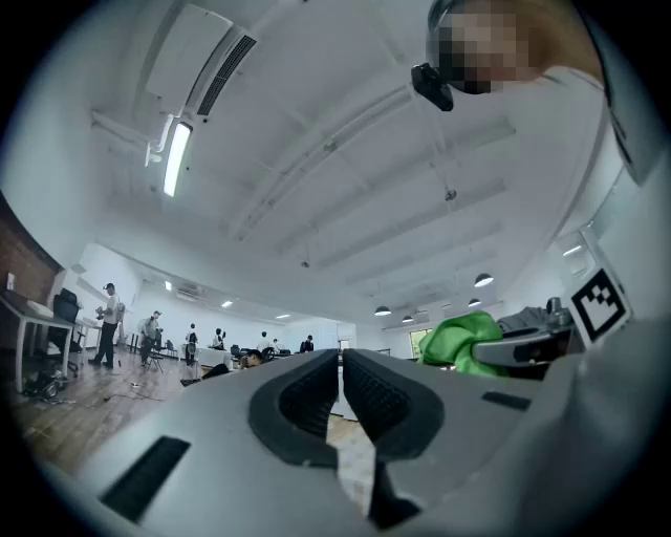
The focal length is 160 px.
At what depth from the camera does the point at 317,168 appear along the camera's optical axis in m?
2.08

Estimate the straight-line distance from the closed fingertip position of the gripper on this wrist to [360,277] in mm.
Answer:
5284

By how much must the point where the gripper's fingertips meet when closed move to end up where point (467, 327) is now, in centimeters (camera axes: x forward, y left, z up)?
(8.0, -18.8, -3.6)

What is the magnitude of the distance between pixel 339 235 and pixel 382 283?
108.01 inches

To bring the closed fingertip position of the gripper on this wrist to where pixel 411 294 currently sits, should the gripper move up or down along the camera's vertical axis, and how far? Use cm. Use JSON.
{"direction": "down", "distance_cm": 94.6}

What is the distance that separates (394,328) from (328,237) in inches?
178.59

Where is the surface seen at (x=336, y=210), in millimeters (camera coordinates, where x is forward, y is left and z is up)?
(3008, 17, 1155)

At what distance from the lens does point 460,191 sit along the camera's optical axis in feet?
8.12

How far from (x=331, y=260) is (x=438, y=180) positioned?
3.24 meters

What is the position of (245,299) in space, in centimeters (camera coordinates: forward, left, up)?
(322.7, 204.7, -69.7)

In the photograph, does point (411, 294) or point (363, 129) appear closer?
point (363, 129)

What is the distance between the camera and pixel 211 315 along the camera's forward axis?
516.4 cm

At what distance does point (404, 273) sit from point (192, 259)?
5.65 meters

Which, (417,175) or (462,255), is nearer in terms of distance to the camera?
(417,175)

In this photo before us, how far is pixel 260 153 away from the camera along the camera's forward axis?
1.83 meters

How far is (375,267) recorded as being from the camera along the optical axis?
500.8 cm

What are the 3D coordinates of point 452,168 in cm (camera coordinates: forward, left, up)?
(207.8, -198.3, 172.5)

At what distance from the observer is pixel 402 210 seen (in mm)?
3029

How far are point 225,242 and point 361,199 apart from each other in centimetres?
304.7

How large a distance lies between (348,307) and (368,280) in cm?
126.3

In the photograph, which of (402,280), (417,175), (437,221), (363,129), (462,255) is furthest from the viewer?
(402,280)

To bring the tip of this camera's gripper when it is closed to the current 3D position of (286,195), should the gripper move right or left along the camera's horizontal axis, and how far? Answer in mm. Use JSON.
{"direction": "left", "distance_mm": 859}

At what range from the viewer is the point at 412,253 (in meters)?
4.34

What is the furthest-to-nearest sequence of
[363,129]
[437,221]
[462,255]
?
[462,255] > [437,221] > [363,129]

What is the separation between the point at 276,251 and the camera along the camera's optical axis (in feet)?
13.35

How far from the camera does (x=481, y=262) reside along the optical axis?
4.14m

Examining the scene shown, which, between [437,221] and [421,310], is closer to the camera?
[437,221]
